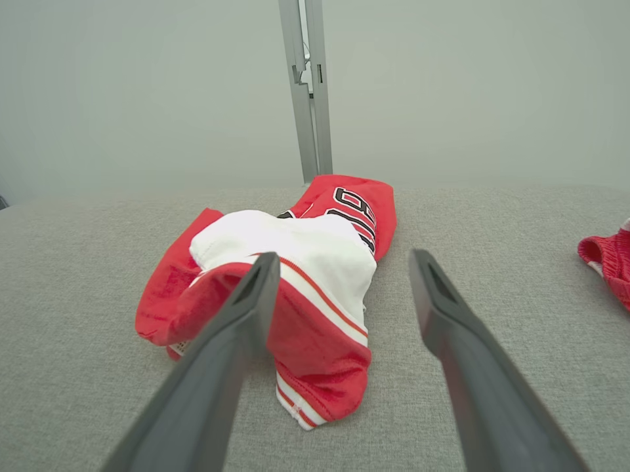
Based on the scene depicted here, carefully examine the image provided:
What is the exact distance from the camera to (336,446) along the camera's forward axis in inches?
7.59

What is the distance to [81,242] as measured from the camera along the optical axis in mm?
405

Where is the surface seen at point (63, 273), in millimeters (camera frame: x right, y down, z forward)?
(-270, 40, 354)

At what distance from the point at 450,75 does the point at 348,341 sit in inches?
24.69

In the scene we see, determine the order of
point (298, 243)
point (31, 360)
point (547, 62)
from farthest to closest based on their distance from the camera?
point (547, 62), point (31, 360), point (298, 243)

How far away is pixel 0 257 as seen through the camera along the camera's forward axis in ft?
1.31

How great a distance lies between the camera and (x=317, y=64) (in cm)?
65.5

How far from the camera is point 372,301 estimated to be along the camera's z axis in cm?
27.5

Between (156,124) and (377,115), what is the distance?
522 mm

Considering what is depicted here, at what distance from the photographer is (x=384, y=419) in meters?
0.20

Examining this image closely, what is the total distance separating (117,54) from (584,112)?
39.16 inches

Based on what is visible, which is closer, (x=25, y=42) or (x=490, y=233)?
(x=490, y=233)

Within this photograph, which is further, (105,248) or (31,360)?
(105,248)

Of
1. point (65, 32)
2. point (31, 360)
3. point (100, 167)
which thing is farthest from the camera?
point (100, 167)

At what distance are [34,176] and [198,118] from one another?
0.57m

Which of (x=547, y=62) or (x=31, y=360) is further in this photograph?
(x=547, y=62)

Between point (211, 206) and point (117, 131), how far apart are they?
0.55 metres

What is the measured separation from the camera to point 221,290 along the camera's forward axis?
0.18 metres

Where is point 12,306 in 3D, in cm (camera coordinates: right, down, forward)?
(-29.5, 6.9, 31.9)

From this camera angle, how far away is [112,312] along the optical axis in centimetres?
29.6

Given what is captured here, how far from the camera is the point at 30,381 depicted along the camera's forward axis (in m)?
0.25

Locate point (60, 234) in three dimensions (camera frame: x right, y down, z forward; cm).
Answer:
(-33.3, -0.2, 43.1)

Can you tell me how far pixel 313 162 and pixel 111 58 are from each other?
500 millimetres
